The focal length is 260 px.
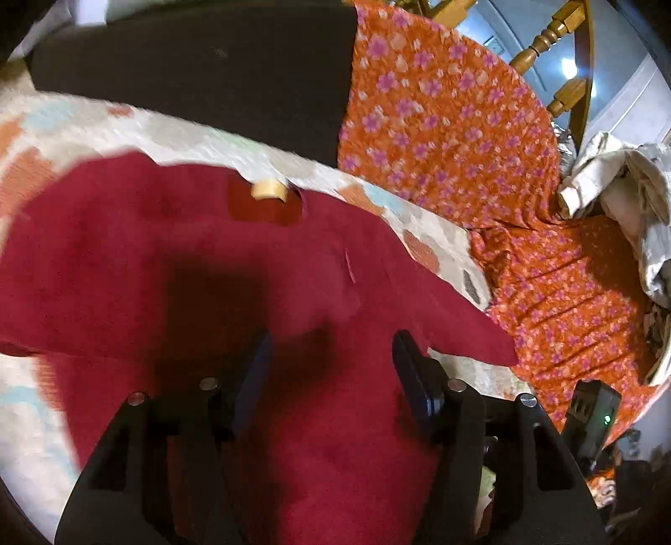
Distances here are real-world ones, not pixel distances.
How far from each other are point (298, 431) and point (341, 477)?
2.06 inches

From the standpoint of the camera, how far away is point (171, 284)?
15.2 cm

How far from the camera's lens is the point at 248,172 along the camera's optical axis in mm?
271

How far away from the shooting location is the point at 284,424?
152 millimetres

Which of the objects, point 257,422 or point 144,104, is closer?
point 257,422

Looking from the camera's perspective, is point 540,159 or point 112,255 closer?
point 112,255

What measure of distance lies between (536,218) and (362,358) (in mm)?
676

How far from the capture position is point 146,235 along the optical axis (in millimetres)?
154

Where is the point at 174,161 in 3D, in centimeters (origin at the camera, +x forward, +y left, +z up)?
(21.4, 16.4, 11.9)

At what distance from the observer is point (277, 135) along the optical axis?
337 mm

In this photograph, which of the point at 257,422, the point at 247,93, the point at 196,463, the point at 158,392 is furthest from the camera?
the point at 247,93

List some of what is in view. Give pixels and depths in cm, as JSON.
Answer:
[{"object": "patterned quilt", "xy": [424, 221], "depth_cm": 48.8}, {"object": "dark red sweater", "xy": [176, 260], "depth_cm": 16.2}]

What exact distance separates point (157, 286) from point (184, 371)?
2.34 inches

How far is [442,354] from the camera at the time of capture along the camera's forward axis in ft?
1.069

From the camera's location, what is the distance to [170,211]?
0.176 m

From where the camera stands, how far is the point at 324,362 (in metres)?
0.195

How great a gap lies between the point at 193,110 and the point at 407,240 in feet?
1.262

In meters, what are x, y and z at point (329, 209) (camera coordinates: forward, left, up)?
(0.290, 0.002, 0.075)
